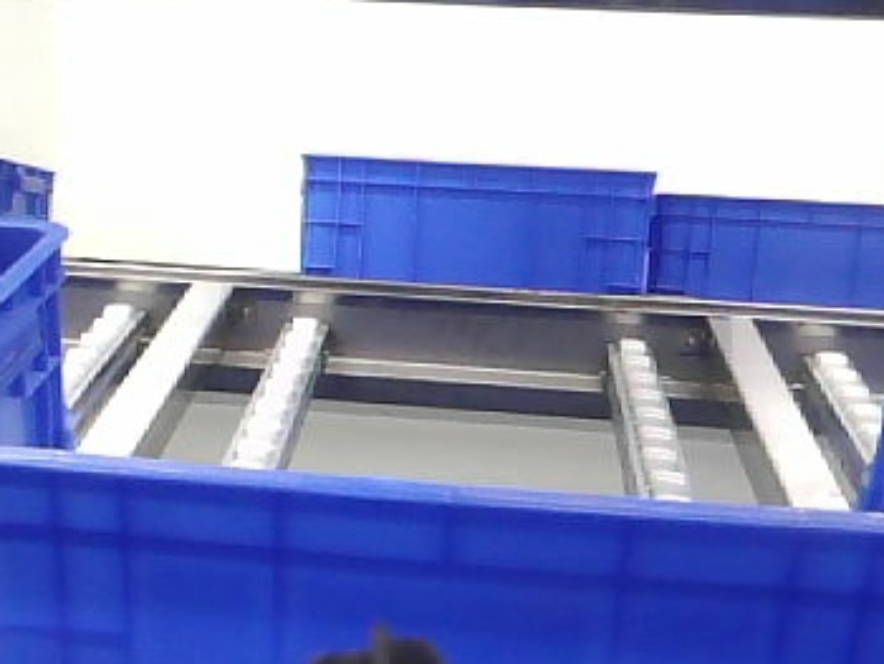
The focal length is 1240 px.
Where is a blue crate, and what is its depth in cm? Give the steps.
Position in the image: (402, 220)
Opposite edges: (305, 215), (648, 234)
Apparent size = sqrt((648 - 305)^2 + (234 - 215)^2) = 344 px
Physical size ≈ 41.9 cm
Depth = focal length * physical size / apparent size = 1240 * 41.9 / 344 = 151.0 cm
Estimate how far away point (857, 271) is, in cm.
181.4
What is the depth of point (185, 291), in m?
1.174
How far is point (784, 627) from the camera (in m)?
0.497
